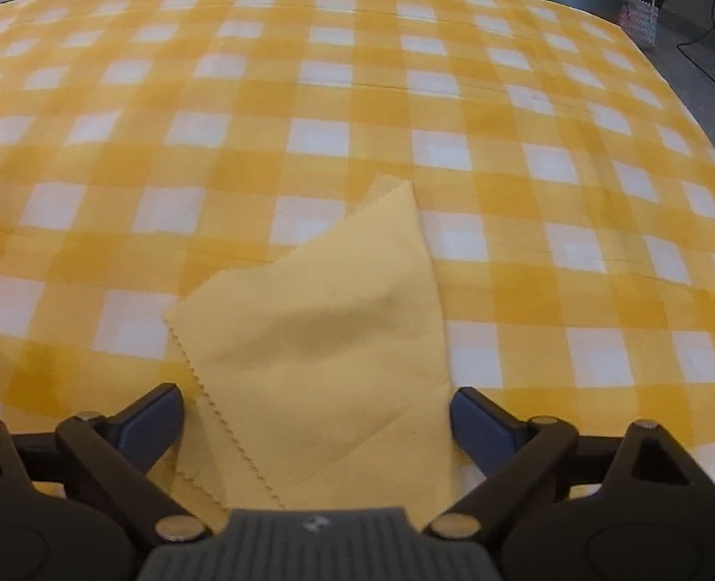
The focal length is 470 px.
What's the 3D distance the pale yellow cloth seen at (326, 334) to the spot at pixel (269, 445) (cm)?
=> about 3.9 centimeters
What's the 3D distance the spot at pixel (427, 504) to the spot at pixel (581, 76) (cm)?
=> about 29.6 centimeters
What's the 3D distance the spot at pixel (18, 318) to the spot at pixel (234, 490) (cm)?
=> about 10.9 centimeters
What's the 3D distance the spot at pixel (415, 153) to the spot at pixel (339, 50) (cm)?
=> about 9.9 centimeters
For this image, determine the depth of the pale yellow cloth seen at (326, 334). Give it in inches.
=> about 5.7 inches
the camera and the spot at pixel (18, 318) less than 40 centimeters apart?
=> yes
